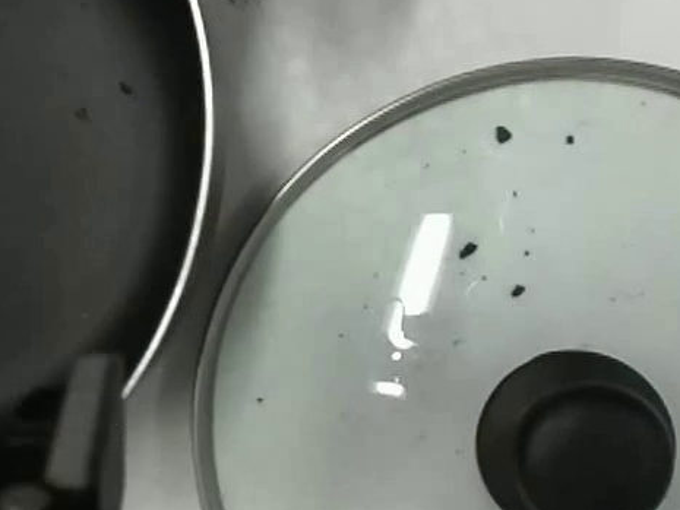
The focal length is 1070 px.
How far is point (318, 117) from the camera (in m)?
0.38
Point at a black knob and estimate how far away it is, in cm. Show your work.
Pixel: (576, 455)
Edge pixels: (475, 434), (674, 456)
Apparent size = √((674 - 475)² + (456 - 434)²) = 200 px
Physical size ≈ 6.3 cm
Distance = focal length · physical size / apparent size = 1070 · 6.3 / 200 = 33.7 cm
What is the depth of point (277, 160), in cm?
38.5
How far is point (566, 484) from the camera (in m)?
0.35
